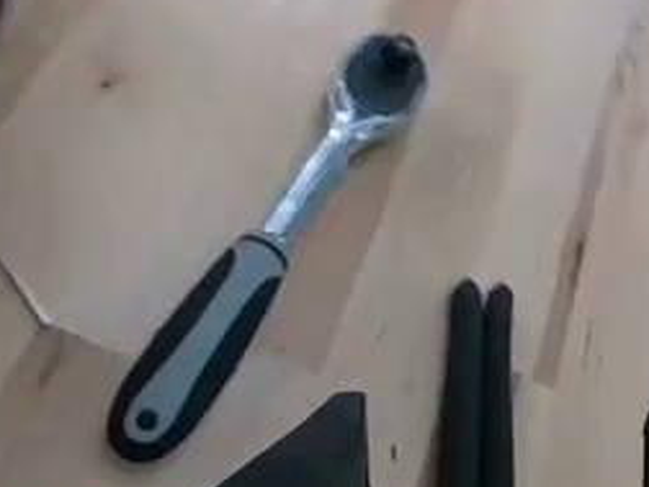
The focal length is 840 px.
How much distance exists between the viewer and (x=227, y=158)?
317mm

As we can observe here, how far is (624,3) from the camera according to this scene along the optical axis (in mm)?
437

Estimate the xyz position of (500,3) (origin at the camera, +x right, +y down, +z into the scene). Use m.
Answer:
(0.087, -0.116, 0.405)

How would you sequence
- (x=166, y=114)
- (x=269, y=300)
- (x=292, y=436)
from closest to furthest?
(x=292, y=436) → (x=269, y=300) → (x=166, y=114)

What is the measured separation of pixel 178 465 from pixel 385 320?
0.09 metres

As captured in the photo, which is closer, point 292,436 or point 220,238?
point 292,436

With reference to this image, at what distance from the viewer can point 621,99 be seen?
15.78 inches

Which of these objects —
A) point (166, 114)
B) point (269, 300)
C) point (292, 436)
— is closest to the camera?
point (292, 436)

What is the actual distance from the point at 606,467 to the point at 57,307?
0.20 meters

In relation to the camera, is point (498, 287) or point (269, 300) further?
point (498, 287)

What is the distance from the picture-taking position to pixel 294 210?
0.31m

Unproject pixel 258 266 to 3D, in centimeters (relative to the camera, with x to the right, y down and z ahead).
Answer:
(-2.0, 0.8, 27.7)

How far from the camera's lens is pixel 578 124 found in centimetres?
38.2

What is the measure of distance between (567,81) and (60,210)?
0.784 ft

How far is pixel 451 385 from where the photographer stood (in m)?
0.29

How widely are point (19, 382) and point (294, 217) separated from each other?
0.11m

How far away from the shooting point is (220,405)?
27.1 cm

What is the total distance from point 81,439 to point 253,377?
0.06m

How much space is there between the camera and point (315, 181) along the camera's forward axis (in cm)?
31.4

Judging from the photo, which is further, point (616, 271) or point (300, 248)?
point (616, 271)

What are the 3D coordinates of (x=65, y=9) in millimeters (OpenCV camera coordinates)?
(-94, -86, 327)

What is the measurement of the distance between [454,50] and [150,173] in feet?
0.51

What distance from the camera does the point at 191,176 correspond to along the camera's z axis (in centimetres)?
30.9
